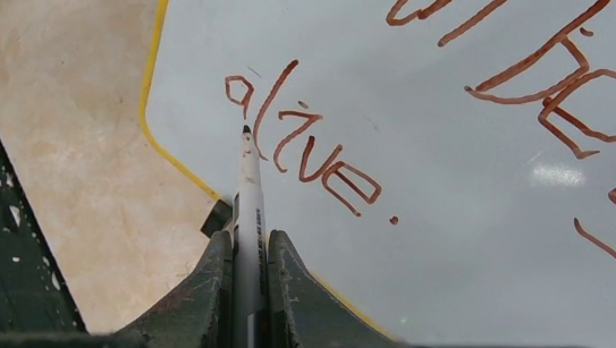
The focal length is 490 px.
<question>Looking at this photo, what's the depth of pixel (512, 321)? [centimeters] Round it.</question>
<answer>26 centimeters from the camera.</answer>
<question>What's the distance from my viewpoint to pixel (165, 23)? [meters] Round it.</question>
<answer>It's roughly 0.28 meters from the lens.</answer>
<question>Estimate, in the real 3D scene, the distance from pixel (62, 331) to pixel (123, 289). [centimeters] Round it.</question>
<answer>I'd say 6 centimeters.</answer>
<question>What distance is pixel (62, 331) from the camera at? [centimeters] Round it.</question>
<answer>About 37 centimeters.</answer>
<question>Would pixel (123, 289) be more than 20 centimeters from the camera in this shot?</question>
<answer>yes</answer>
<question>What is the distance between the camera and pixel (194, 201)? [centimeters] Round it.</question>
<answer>I'd estimate 37 centimeters.</answer>
